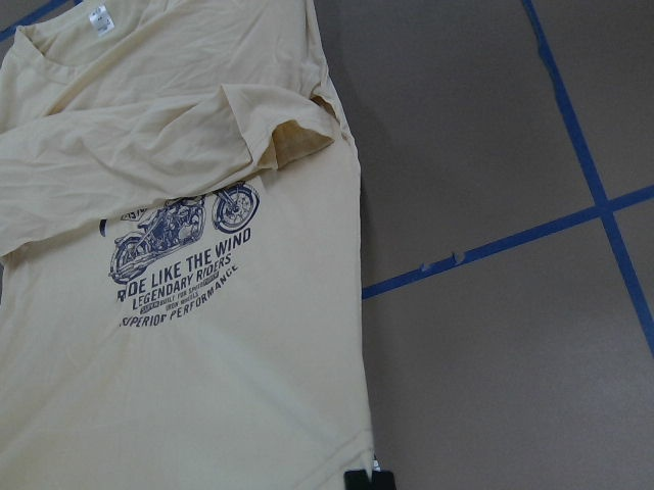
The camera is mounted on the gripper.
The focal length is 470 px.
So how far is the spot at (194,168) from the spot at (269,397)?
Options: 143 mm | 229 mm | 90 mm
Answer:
229 mm
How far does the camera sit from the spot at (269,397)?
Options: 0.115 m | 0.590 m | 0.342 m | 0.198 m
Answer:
0.342 m
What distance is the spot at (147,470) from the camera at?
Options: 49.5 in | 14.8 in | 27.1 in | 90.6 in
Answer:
14.8 in
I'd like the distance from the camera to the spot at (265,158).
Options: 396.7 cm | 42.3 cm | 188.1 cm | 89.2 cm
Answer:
42.3 cm
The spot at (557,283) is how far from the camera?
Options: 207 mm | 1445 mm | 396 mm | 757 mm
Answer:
396 mm
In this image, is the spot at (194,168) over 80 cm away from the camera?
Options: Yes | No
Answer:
No
